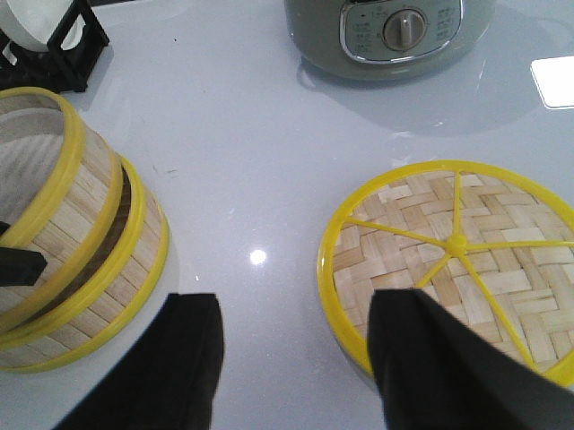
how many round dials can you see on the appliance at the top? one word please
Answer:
one
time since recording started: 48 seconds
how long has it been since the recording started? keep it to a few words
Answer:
48 seconds
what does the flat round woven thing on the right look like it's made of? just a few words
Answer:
woven bamboo strips, with yellow edging
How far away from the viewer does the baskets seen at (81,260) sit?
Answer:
13.1 inches, roughly.
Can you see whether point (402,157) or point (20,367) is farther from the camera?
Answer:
Point (402,157) sits farther back.
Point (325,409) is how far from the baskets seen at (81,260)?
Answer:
About 8.4 inches apart.
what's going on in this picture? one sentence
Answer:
a gripper is over a light grey table with a yellow-rimmed steamer basket on the left, a round woven lid on the right and part of a grey-green appliance at the top.
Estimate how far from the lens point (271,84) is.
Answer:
Around 22.3 inches.
